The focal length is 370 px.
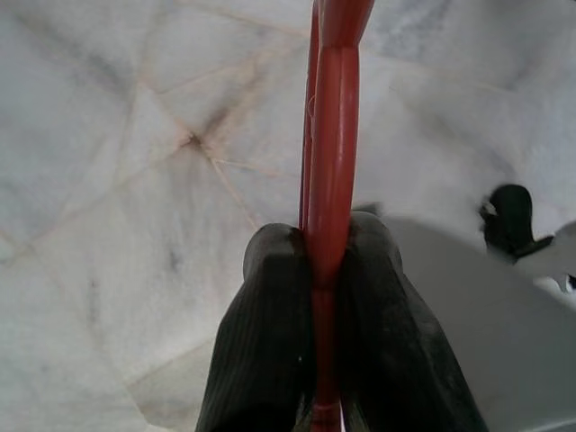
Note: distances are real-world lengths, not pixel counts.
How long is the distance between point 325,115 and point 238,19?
616mm

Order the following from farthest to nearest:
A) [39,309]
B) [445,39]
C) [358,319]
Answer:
1. [39,309]
2. [445,39]
3. [358,319]

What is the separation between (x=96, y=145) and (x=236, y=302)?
66.5 centimetres

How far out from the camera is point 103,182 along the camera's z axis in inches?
24.98

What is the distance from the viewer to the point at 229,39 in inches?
23.62

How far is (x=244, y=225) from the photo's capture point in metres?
0.626

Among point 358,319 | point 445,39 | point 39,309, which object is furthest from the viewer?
point 39,309

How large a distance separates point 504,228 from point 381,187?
0.208 m

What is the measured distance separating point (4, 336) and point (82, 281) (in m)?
0.187

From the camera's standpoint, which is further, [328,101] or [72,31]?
[72,31]

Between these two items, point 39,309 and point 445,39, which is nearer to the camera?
point 445,39

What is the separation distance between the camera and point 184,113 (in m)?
0.614

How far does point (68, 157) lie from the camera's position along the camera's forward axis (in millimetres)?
635

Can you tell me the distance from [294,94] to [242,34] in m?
0.130

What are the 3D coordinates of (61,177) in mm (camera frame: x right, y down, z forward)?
(-404, -67, 639)

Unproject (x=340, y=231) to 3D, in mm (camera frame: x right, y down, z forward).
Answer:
(10, 3, 73)

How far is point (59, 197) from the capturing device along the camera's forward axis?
2.110ft

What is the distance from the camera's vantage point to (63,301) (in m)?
0.663

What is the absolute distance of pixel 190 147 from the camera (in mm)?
618

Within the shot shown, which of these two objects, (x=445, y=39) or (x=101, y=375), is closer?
(x=445, y=39)

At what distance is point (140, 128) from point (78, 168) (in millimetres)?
134

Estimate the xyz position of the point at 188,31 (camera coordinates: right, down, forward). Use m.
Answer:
(-0.170, -0.307, 0.603)

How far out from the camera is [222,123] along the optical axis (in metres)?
0.611
